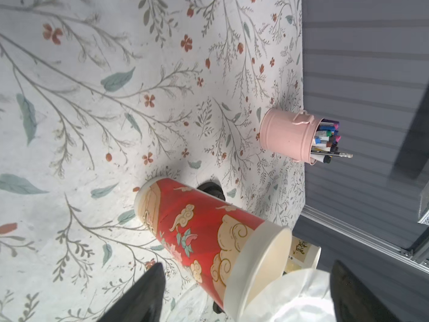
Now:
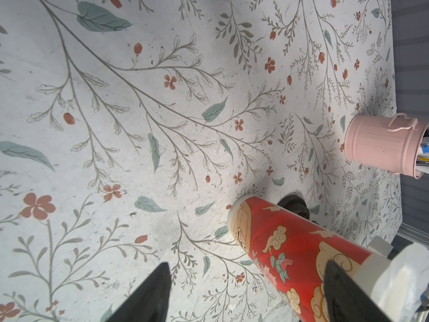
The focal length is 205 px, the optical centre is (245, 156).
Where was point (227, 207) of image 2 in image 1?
[134, 189]
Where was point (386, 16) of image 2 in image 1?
[297, 25]
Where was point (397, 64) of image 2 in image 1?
[305, 69]
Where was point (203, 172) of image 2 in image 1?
[102, 149]
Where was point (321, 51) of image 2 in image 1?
[240, 42]
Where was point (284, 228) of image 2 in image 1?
[192, 206]
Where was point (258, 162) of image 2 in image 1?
[172, 143]
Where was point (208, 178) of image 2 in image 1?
[109, 156]
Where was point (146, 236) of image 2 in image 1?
[14, 225]
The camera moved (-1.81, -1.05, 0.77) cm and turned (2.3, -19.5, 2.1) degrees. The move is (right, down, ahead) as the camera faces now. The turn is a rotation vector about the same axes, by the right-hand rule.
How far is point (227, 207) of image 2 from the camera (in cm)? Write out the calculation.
Match in image 1: (134, 189)
Lens distortion: small
Corrected for the turn = (134, 189) rotated by (-2.3, 19.5, -2.1) degrees = (214, 196)
Parallax in x = 214 - 227 = -13 px
Pixels from centre = 214 - 245 = -31 px
Depth = (focal length * move right - pixels from centre * move ahead) / parallax = (205 * (-1.81) - (-31) * 0.77) / (-13) = (-371.05 - (-23.87)) / (-13) = -347.18 / (-13) = 26.7 cm
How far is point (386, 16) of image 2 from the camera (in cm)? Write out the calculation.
Match in image 1: (297, 25)
Lens distortion: small, but non-square pixels can throw off triangulation
Depth by eye: about 39.2 cm
